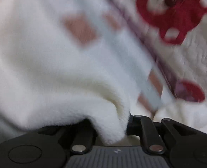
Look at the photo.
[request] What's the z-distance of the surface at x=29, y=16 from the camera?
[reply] 15.6 cm
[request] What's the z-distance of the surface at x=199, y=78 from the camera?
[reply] 36.7 cm
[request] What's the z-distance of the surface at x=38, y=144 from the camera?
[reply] 6.3 cm
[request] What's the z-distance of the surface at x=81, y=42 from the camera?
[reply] 22.3 cm
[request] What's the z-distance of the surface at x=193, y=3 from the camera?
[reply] 26.8 cm
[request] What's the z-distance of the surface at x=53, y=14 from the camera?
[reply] 19.7 cm
